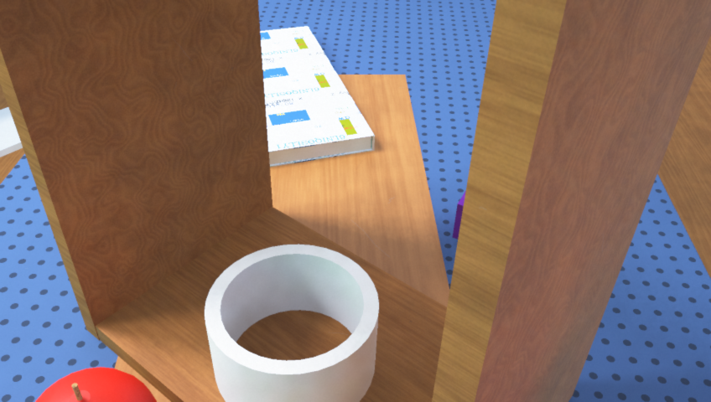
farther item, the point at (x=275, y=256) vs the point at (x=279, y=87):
point at (x=279, y=87)
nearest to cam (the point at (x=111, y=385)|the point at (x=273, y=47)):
point at (x=111, y=385)
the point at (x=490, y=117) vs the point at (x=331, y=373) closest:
point at (x=490, y=117)
